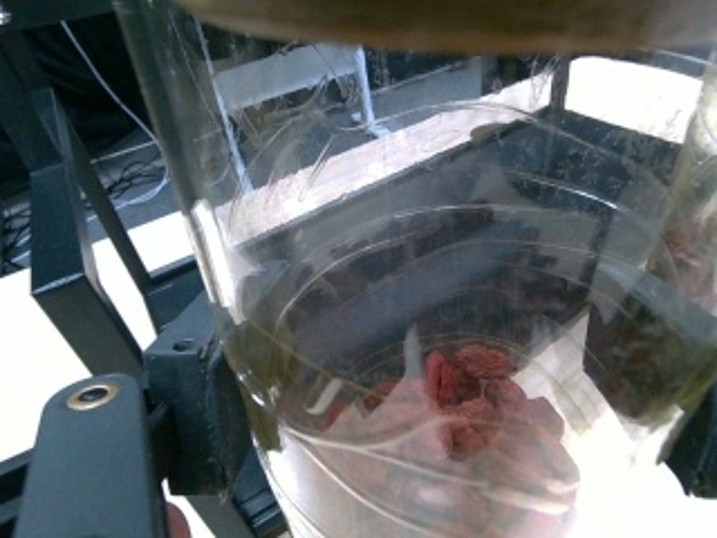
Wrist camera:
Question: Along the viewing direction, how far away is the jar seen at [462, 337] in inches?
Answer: 2.4 inches.

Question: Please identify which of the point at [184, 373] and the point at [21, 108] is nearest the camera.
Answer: The point at [184, 373].

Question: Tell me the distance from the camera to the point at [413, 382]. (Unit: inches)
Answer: 2.5 inches.

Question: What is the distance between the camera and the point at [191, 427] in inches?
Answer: 3.0 inches.

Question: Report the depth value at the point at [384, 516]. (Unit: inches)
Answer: 2.9 inches.

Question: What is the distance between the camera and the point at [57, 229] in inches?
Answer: 4.8 inches.

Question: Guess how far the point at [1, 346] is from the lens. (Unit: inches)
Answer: 12.9 inches.

